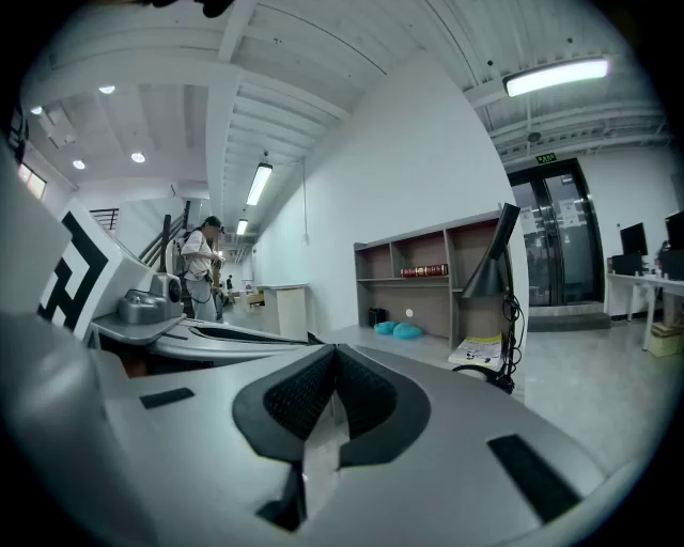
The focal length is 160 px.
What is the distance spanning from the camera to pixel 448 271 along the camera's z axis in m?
0.638

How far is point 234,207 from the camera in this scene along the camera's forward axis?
3270 mm

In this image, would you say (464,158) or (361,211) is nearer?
(464,158)

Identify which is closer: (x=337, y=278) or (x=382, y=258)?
(x=382, y=258)

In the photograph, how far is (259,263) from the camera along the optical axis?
3901mm

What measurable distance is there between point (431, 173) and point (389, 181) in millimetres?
313

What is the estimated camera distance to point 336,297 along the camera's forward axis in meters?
1.563

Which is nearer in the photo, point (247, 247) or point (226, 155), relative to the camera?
point (226, 155)

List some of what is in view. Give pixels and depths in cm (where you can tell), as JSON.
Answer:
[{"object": "person", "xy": [199, 267]}, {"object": "red book", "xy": [424, 269], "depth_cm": 69.3}]

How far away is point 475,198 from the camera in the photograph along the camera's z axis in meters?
0.631

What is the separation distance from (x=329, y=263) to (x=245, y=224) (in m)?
3.223

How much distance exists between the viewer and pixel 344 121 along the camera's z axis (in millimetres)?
1402

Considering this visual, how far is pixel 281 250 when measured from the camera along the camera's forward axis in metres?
2.745

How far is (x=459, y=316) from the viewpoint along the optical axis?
693mm

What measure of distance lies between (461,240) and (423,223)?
0.823 feet

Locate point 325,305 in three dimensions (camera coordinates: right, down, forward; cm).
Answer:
(-17.2, 38.3, 171.3)

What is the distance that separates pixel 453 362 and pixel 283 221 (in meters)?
2.884

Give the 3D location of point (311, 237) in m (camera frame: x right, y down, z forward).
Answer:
(-0.363, -0.391, 1.922)
